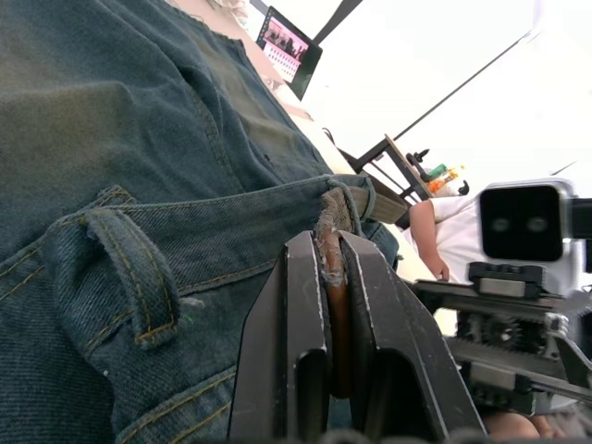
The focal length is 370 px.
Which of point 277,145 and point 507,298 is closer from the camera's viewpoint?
point 507,298

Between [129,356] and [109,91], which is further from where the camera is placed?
[109,91]

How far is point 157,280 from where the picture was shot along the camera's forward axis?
0.348ft

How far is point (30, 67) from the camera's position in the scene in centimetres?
16.4

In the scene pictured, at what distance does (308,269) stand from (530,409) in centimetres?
12.8

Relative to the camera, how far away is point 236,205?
171mm

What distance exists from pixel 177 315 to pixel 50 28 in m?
0.179

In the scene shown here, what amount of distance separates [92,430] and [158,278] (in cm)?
4.3

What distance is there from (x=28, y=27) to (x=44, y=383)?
0.574 feet

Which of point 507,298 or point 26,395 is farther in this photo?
point 507,298

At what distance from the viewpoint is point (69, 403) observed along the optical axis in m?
0.097

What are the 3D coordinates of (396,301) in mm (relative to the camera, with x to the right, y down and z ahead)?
(19, 15, 67)

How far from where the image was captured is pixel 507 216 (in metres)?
0.193

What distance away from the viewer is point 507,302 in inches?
6.57

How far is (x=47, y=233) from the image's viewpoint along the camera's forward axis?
11.5 centimetres

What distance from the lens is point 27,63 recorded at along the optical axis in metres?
0.164

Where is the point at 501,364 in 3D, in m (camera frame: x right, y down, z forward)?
(0.084, 0.058, 0.141)

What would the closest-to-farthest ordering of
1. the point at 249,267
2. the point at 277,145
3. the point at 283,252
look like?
the point at 283,252 → the point at 249,267 → the point at 277,145

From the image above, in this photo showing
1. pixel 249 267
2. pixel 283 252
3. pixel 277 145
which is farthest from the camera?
pixel 277 145

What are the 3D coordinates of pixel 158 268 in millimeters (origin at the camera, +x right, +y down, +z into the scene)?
(-40, 15, 108)

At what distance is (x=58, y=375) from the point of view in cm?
9.9

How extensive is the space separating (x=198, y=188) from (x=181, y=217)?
0.056 m

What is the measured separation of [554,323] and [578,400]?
1.08 inches
